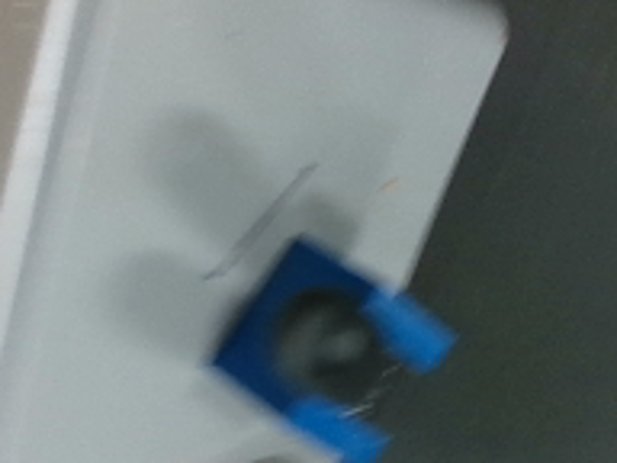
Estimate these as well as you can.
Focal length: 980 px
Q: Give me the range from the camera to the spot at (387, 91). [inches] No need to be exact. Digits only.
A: 12
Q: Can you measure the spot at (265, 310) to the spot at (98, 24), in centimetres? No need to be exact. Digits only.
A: 11
